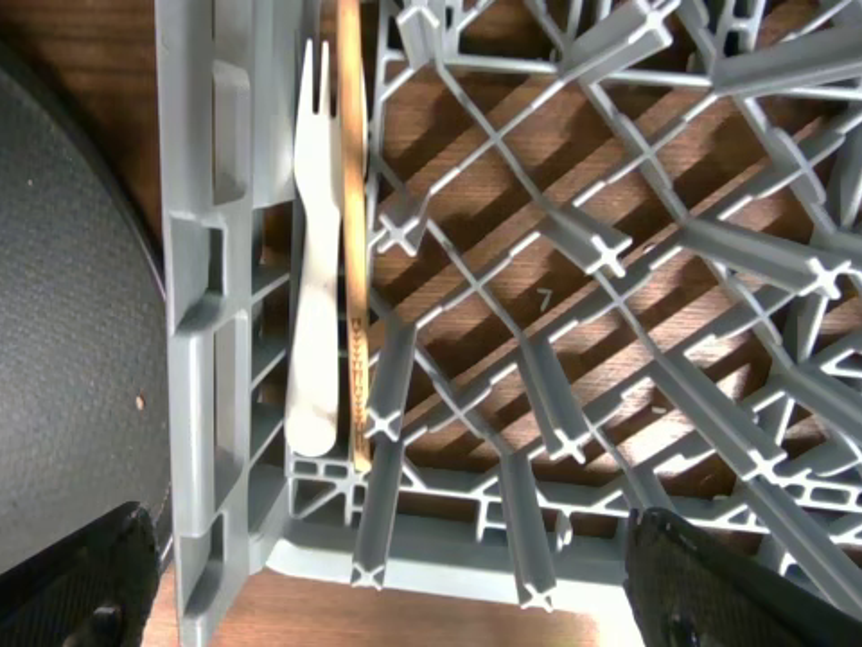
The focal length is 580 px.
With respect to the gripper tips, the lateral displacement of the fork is 3 cm to the left.
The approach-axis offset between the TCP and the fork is 14 cm.
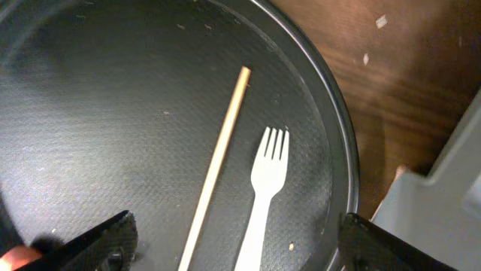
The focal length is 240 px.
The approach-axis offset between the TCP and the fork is 10 cm.
